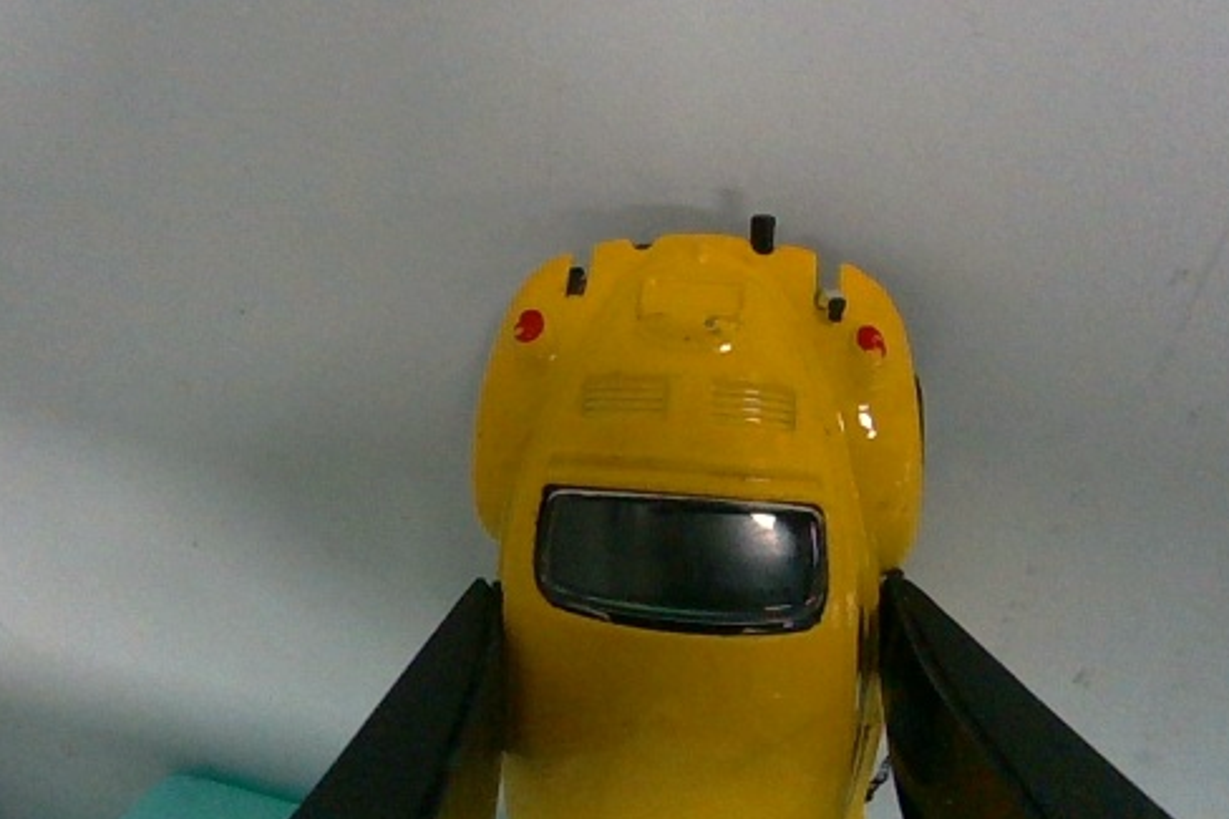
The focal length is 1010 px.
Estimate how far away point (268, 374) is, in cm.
14.1
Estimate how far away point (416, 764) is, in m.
0.072
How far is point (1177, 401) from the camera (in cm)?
10.7
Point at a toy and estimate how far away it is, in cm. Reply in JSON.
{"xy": [701, 434], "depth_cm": 8.6}
